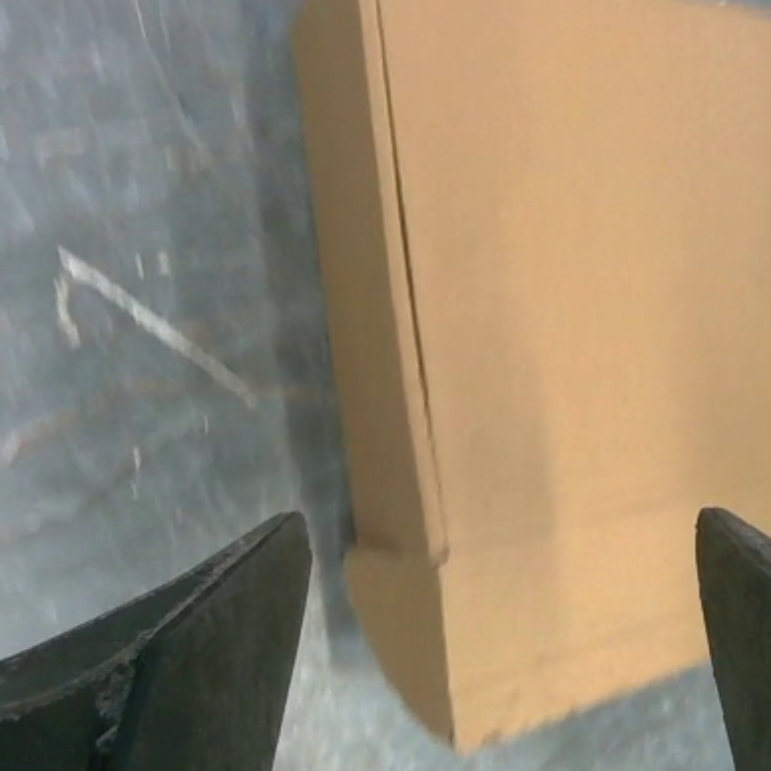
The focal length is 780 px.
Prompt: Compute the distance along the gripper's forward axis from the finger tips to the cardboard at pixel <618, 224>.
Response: About 0.130 metres.

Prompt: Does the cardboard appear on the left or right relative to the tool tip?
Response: Right.

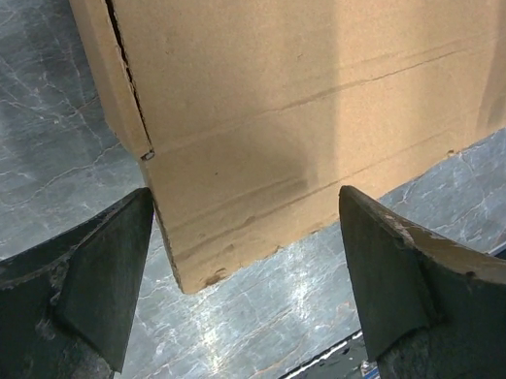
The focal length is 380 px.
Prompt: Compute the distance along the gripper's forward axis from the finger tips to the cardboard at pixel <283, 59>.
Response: About 0.018 metres.

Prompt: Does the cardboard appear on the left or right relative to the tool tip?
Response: Right.

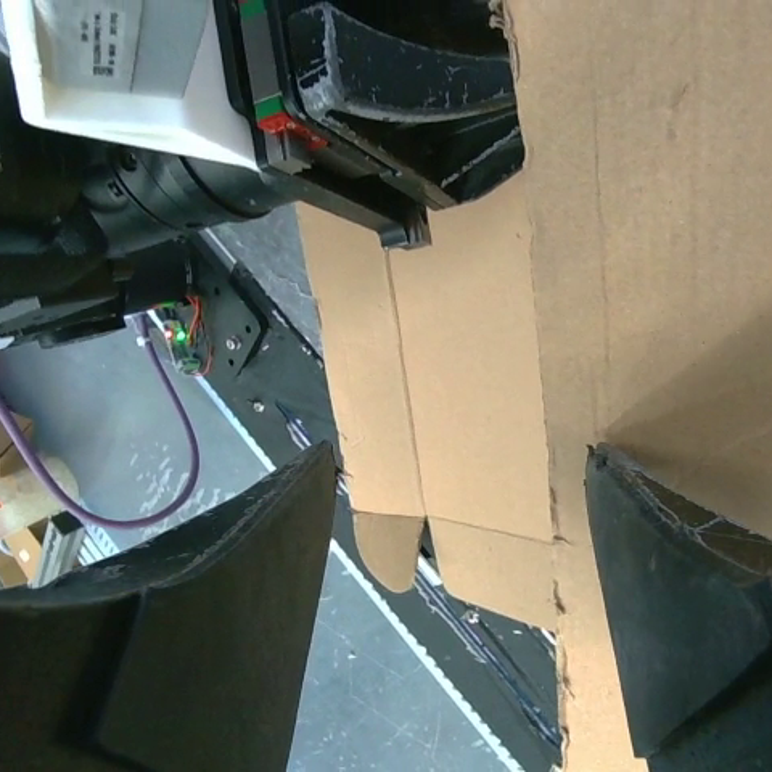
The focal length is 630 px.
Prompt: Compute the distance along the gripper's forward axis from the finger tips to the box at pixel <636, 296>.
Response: About 0.023 metres.

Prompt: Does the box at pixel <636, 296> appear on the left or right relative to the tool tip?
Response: Right.

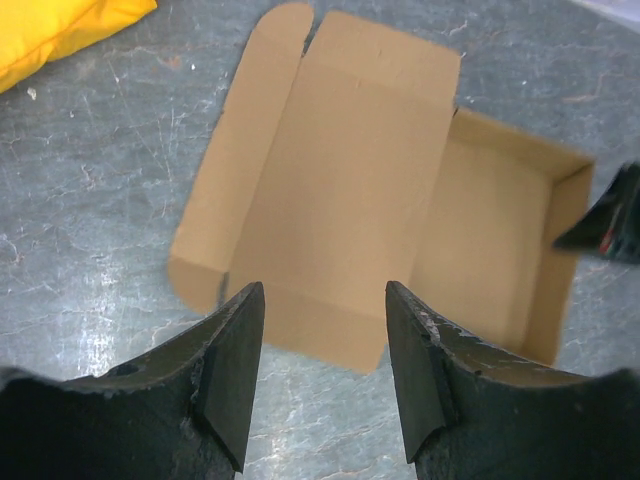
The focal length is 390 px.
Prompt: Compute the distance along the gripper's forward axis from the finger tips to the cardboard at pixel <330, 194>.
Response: About 0.220 metres.

